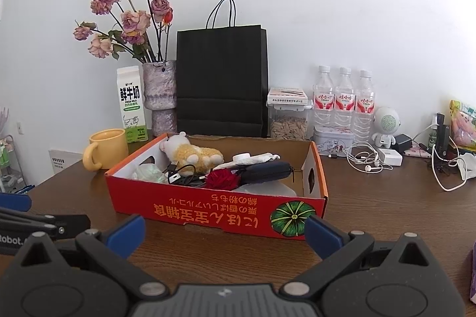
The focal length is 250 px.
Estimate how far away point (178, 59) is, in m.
0.651
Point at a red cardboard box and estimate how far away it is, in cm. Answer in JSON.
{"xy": [238, 213], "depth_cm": 31.5}
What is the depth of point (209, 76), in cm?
64.3
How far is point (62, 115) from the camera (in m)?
1.034
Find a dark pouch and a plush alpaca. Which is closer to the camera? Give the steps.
Dark pouch: at (273, 170), depth ≈ 34.8 cm
Plush alpaca: at (182, 153), depth ≈ 45.6 cm
Depths: 34.8 < 45.6
Closer to the camera: dark pouch
